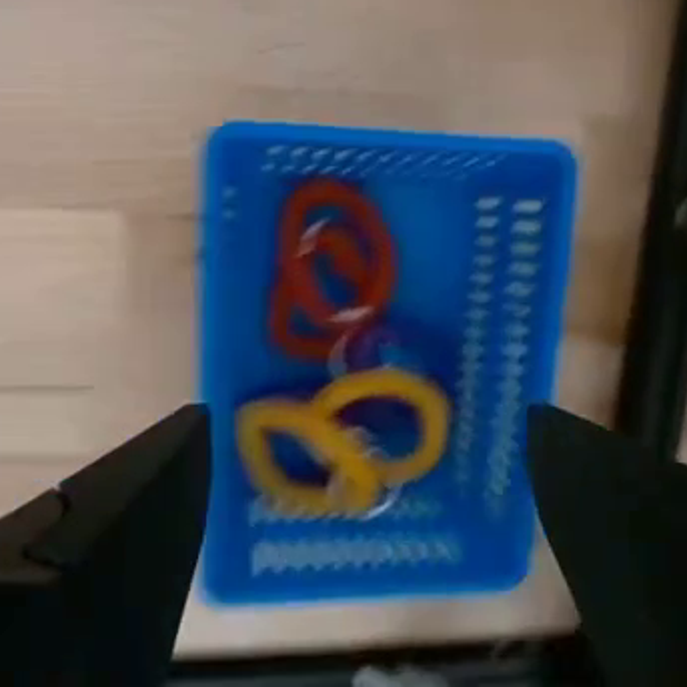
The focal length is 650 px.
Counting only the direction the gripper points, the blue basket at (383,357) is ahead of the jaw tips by 0.131 m.
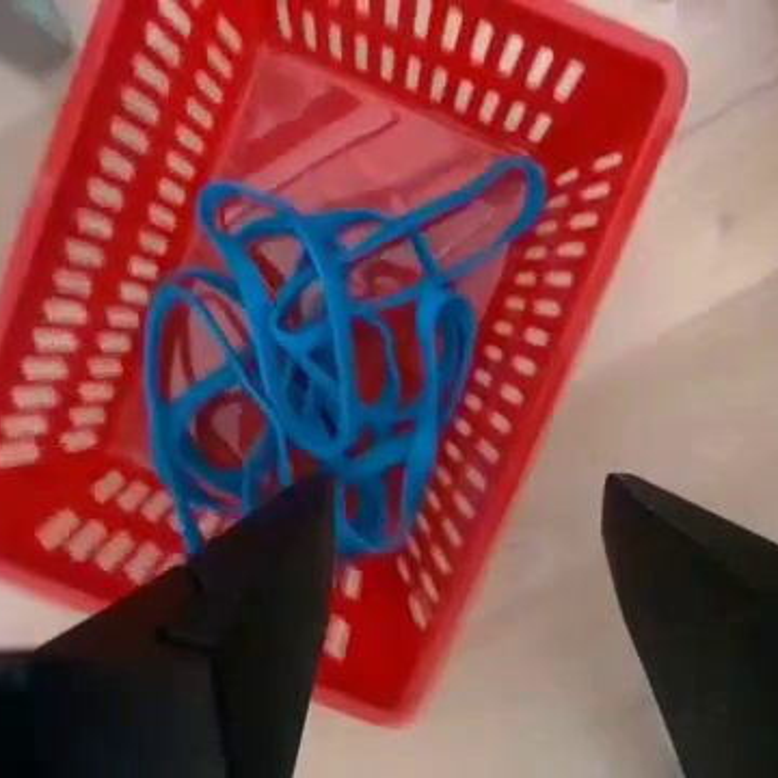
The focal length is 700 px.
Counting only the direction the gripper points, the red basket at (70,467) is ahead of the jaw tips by 0.065 m.
